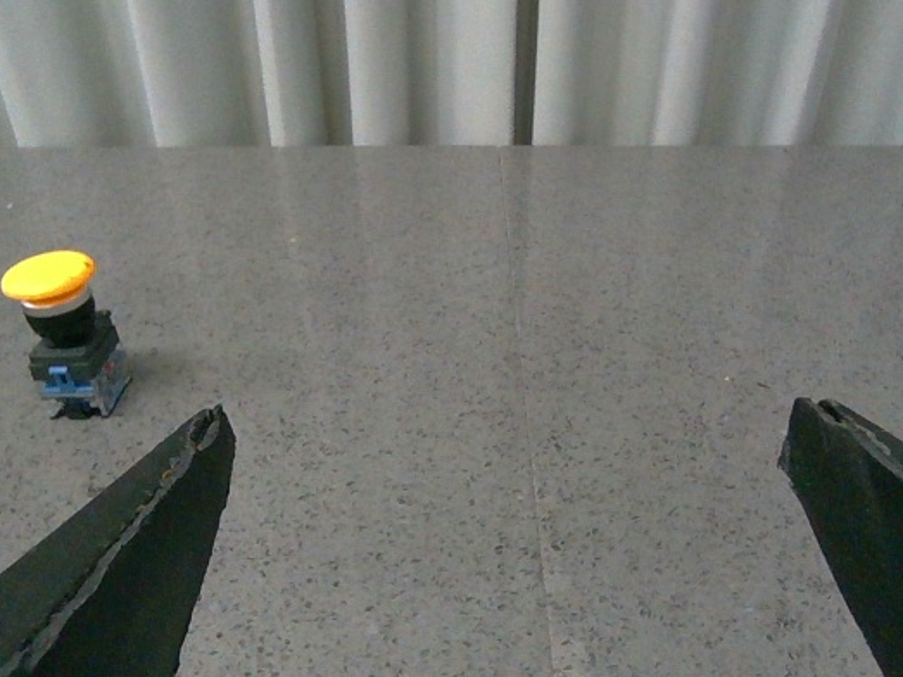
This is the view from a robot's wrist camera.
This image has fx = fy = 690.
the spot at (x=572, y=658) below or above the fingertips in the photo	below
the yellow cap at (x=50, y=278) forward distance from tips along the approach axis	19 centimetres
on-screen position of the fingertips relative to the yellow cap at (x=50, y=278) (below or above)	below
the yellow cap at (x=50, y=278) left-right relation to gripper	left
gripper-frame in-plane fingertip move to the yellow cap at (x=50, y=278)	left by 18 centimetres, down by 9 centimetres
